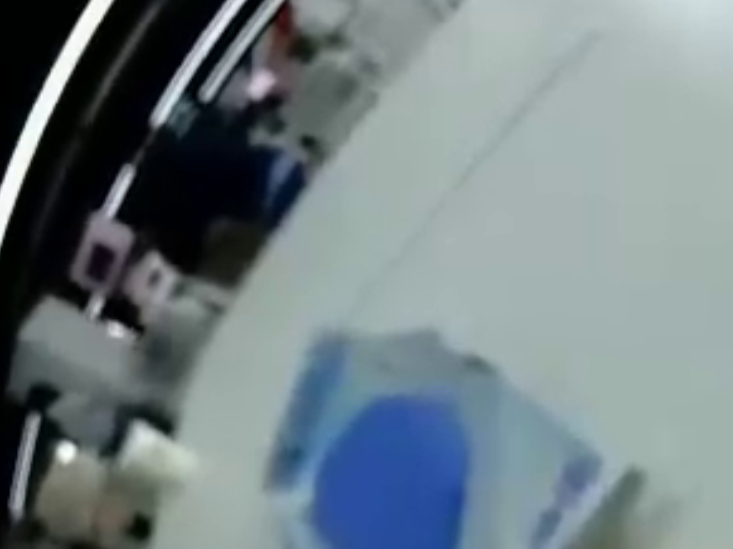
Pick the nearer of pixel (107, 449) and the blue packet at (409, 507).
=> blue packet at (409, 507)
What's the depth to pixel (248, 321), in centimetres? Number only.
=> 73.2
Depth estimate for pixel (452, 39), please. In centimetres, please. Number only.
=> 66.8
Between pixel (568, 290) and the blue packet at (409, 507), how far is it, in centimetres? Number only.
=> 9.6
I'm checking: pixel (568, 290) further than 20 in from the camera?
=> No
